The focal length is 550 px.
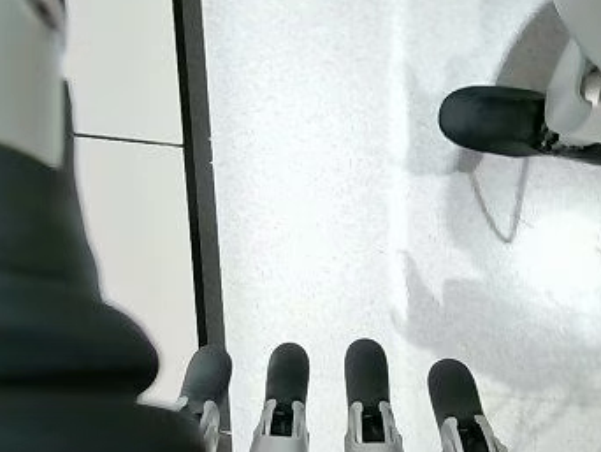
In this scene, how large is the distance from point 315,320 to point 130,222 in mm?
234

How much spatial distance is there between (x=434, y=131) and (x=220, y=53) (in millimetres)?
259

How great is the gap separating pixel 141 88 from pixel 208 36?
154 mm

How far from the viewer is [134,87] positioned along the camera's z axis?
515 mm

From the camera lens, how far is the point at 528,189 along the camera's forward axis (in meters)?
0.526

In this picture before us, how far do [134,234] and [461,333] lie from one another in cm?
33.8

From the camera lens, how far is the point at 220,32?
25.08 inches

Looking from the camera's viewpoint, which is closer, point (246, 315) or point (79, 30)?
point (79, 30)

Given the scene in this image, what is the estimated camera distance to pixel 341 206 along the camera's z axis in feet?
1.964

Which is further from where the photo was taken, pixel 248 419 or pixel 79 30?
pixel 248 419

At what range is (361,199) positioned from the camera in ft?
1.935

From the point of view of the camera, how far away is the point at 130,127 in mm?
511

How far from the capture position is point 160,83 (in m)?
0.548

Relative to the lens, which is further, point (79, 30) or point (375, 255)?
point (375, 255)

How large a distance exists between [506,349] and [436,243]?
0.408 ft

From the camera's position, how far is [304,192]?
0.614 metres

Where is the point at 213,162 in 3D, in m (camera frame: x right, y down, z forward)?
(-0.102, -0.074, 0.653)

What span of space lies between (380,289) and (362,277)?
2.3 cm

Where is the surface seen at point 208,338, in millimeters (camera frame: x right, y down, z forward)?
(-108, 132, 641)

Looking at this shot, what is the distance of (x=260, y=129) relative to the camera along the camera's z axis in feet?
2.060

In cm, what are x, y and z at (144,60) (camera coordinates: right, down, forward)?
(-14.4, -15.2, 52.7)
